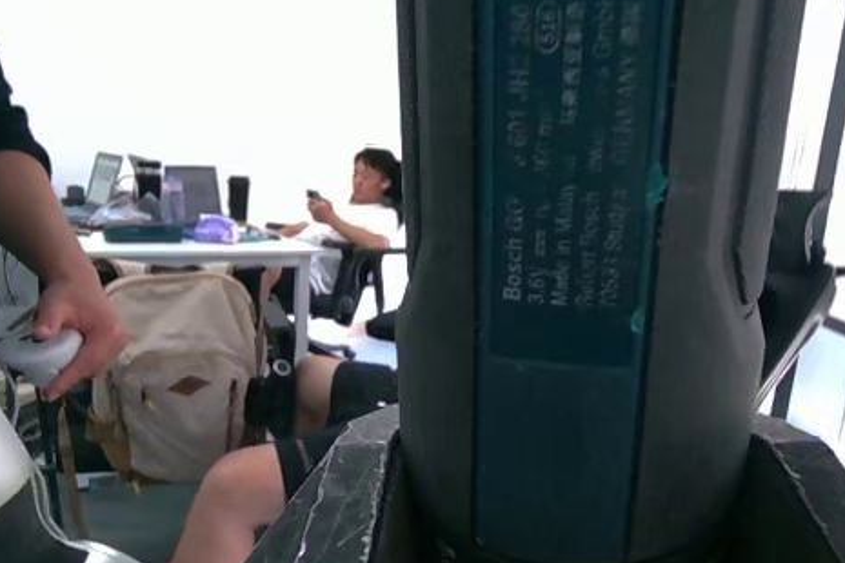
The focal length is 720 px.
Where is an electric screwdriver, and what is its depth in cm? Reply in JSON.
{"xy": [596, 117], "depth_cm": 5.8}
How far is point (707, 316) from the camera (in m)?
0.062
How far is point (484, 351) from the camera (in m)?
0.065
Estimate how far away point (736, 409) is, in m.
0.069
